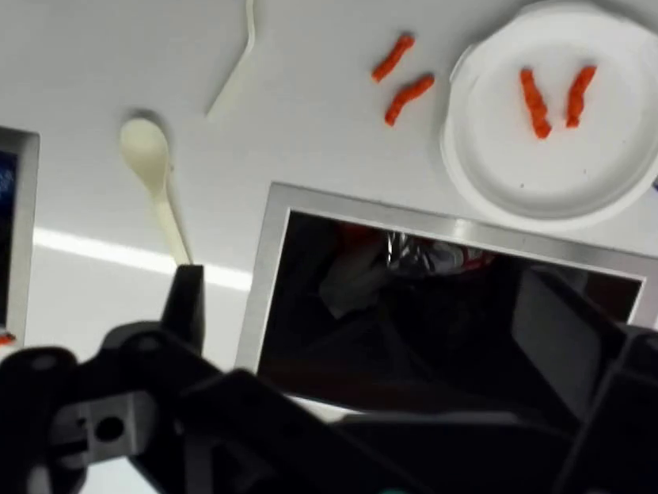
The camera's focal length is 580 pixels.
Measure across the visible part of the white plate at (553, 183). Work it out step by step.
True size ~ 14.3 cm
Edges: (517, 226), (597, 8)
Size in the image = sqrt((597 - 517)**2 + (226 - 8)**2) = 232 px
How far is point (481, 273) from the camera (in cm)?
73.0
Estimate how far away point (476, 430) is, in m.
0.094
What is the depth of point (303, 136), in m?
0.418
